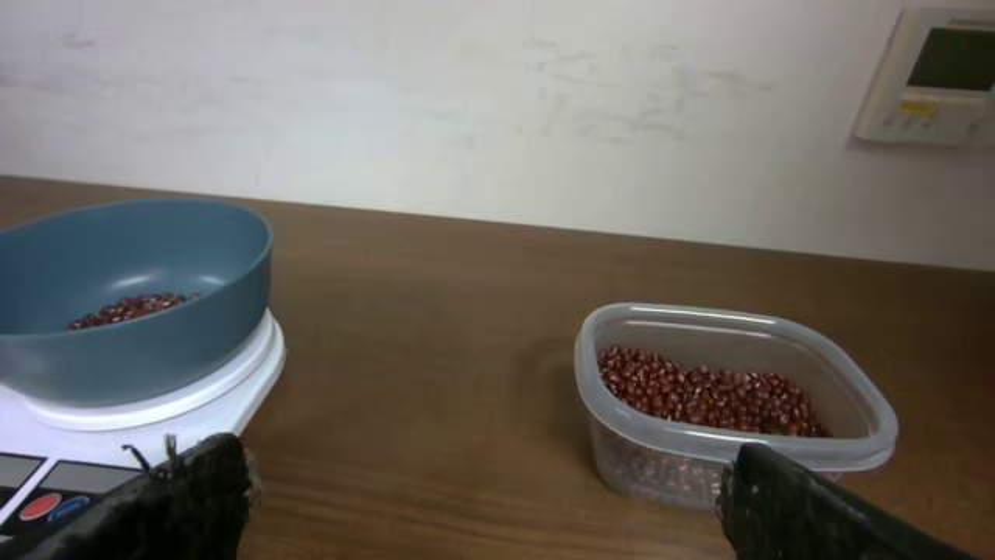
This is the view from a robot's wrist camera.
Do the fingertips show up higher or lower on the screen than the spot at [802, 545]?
higher
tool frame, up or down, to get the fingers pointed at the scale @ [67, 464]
down
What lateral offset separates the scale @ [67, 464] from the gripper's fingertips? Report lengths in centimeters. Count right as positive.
-22.3
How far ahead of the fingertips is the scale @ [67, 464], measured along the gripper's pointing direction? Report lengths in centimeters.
12.4
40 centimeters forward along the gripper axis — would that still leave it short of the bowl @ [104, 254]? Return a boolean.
false
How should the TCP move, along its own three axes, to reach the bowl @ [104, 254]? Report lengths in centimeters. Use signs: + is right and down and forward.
[-27.4, 5.9, 25.2]
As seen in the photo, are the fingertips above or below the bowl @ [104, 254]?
below
